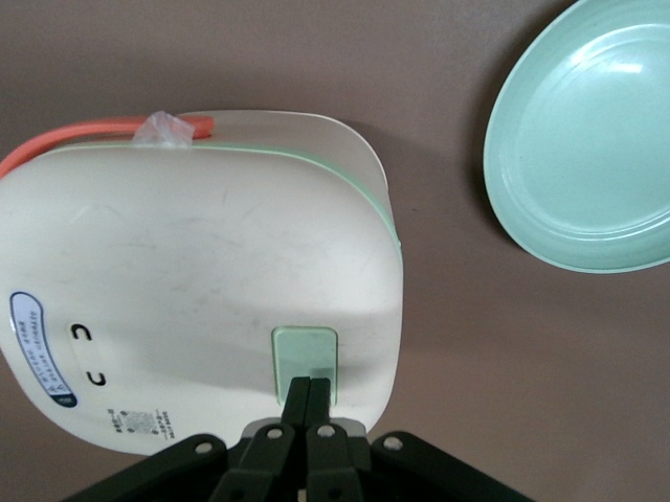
**Question:** Is the distance from the camera to the point at (493, 464) greater than the distance to the pale green button at pixel (305, 356)?
**Answer:** Yes

**Question:** closer one? the point at (396, 183) / the point at (559, 454)
**Answer:** The point at (396, 183)

**Question:** Please identify which of the point at (56, 393) and the point at (431, 130) is nearest the camera.
**Answer:** The point at (56, 393)

**Question:** Using depth, how far is the point at (493, 464) from the pale green button at pixel (305, 356)?
**Answer:** About 39.6 cm

**Question:** Depth of the point at (220, 299) from the viewer?
**Answer:** About 15.3 cm

**Question:** distance the point at (396, 183) and the point at (410, 112)
**Answer:** About 5.4 cm

**Question:** In this picture, how far from the camera is the point at (410, 112)?
**Answer:** About 28.8 cm

